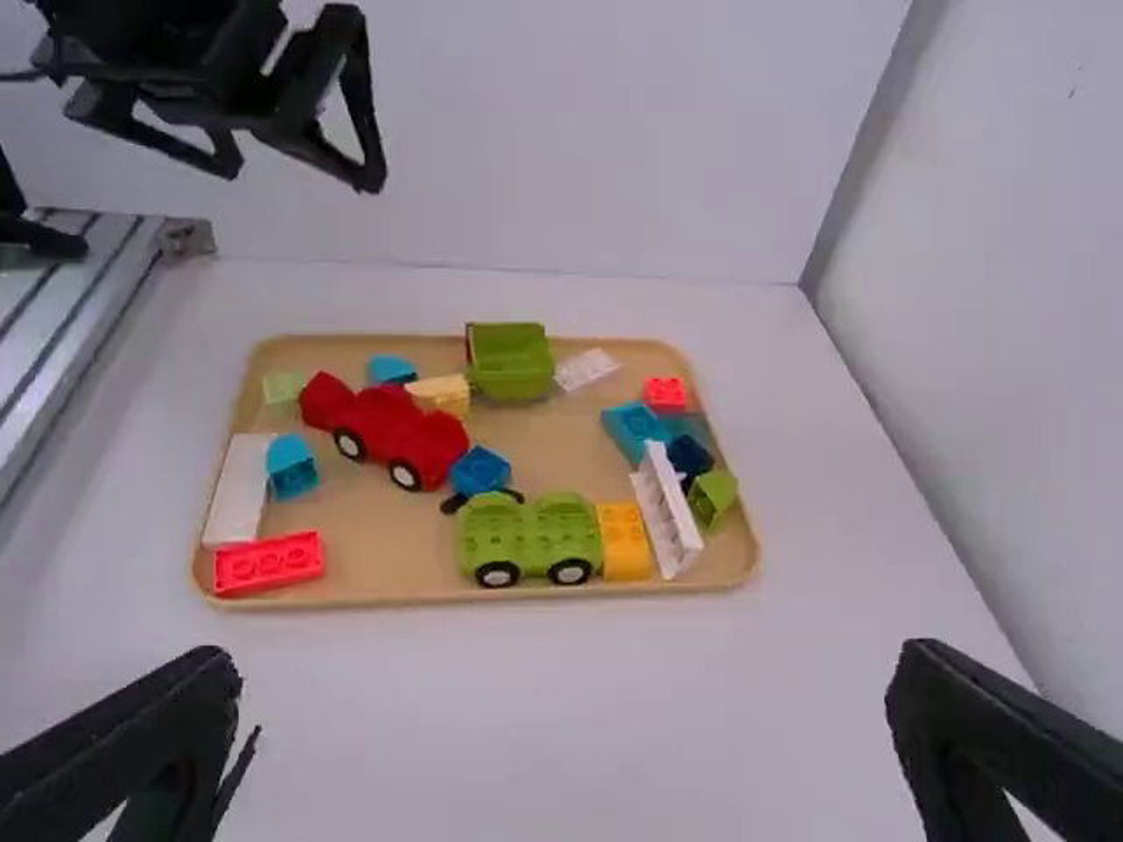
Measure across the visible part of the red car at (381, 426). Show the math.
Real size ≈ 6.3 cm
Opposite edges: (363, 460), (402, 387)
Apparent size = √((402 - 363)² + (460 - 387)²) = 83 px
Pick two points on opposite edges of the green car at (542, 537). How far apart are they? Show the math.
Real size ≈ 9.2 cm
Opposite edges: (461, 540), (599, 536)
Apparent size = √((599 - 461)² + (540 - 536)²) = 138 px
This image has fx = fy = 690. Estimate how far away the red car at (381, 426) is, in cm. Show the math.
Depth = focal length · real size / apparent size = 690 · 6.3 / 83 = 52.4 cm
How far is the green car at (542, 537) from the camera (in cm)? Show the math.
Depth = focal length · real size / apparent size = 690 · 9.2 / 138 = 46.0 cm
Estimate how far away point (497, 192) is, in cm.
67.6
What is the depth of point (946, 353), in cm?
58.3
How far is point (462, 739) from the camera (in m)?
0.384
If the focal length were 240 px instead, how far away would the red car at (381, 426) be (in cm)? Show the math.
Depth = focal length · real size / apparent size = 240 · 6.3 / 83 = 18.2 cm
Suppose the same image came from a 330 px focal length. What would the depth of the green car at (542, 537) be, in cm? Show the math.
Depth = focal length · real size / apparent size = 330 · 9.2 / 138 = 22.0 cm
